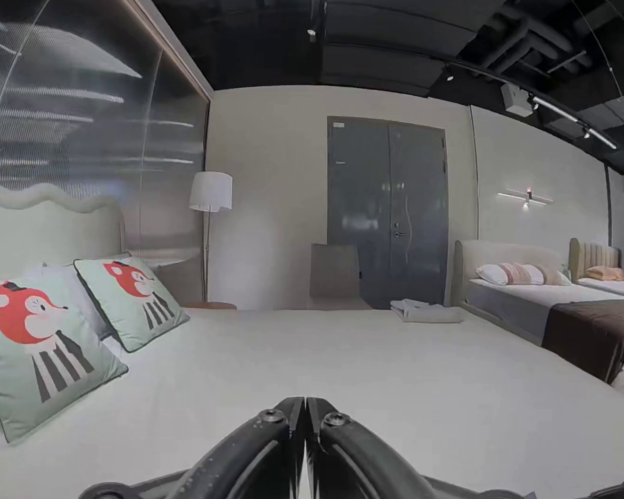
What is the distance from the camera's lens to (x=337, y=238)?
292.2cm

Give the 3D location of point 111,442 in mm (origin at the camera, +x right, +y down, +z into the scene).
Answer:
(-375, 336, 309)

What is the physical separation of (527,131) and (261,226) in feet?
13.34

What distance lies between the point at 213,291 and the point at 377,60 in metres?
3.06

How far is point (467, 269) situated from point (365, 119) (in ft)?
6.81

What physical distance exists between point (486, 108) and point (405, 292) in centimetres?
287.9

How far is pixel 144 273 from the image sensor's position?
3.339ft

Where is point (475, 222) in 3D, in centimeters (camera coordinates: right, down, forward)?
(203.7, -39.2, 296.8)

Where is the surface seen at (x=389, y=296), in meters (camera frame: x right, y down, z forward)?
(0.900, 0.533, 2.974)

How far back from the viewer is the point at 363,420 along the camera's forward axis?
447 mm

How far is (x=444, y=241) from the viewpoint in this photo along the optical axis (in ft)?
9.76

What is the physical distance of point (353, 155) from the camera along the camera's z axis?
2.92 metres

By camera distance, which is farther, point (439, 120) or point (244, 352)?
point (439, 120)

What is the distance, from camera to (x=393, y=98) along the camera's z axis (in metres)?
2.91

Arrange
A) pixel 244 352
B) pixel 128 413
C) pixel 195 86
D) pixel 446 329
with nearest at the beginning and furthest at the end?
1. pixel 128 413
2. pixel 244 352
3. pixel 446 329
4. pixel 195 86

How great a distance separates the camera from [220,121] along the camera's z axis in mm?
2860

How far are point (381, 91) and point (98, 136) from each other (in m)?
2.98

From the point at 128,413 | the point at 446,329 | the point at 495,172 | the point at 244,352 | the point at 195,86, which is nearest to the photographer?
the point at 128,413

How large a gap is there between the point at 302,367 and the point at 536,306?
6.498 ft

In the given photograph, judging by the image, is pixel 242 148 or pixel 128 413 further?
pixel 242 148

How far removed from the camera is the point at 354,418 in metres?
0.46

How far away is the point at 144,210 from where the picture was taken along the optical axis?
171.2cm

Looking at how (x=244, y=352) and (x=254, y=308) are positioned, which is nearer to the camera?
(x=244, y=352)
